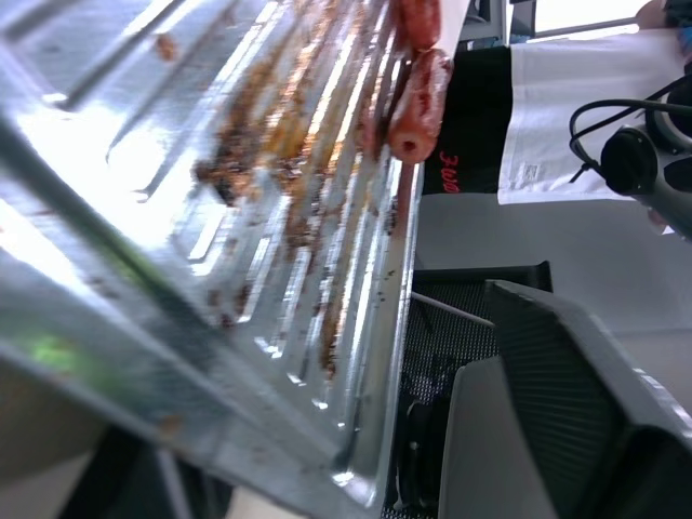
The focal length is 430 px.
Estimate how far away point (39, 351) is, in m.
0.07
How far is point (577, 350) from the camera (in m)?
0.07
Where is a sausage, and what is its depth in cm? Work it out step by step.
Location: (416, 119)
Edges: (399, 100), (442, 112)
Size in the image = √((442 - 399)² + (112 - 100)²) = 45 px
Actual size ≈ 1.9 cm
Depth = focal length × actual size / size in the image = 430 × 1.9 / 45 = 18.2 cm
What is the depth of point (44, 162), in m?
0.07
